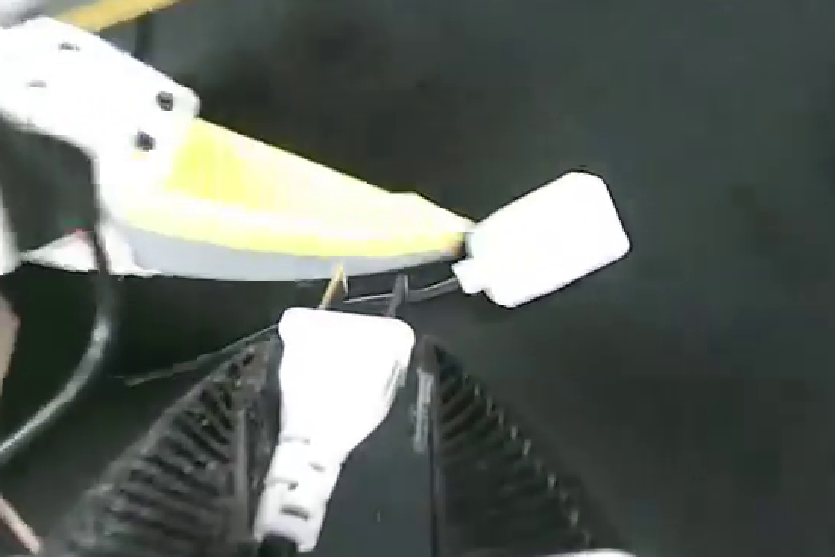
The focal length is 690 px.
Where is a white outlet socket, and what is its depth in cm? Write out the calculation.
Location: (544, 239)
Opposite edges: (459, 283), (614, 205)
Size in pixels = √((614 - 459)² + (283 - 205)²) = 174 px
Real size ≈ 5.8 cm
Distance = focal length · real size / size in pixels = 690 · 5.8 / 174 = 23.0 cm
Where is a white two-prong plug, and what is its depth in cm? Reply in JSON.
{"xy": [334, 380], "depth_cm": 12.7}
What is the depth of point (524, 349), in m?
0.262
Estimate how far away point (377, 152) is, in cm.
24.5
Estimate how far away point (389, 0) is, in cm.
23.5
